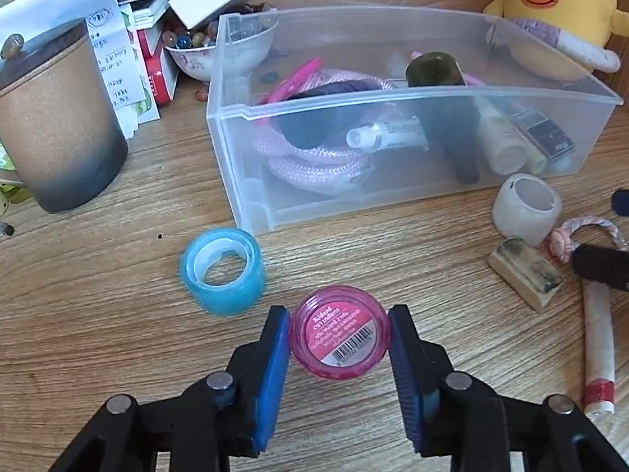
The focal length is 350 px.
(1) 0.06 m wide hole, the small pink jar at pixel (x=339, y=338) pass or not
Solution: Yes.
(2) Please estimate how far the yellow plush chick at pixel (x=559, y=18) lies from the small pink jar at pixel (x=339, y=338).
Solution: Around 38.1 cm.
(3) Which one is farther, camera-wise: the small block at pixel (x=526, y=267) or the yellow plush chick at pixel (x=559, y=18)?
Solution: The yellow plush chick.
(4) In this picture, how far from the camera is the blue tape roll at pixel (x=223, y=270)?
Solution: Around 16.5 cm.
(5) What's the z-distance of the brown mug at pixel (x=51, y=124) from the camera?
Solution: Around 14.4 cm.
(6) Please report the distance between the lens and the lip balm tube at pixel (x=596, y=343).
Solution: Around 12.8 cm.
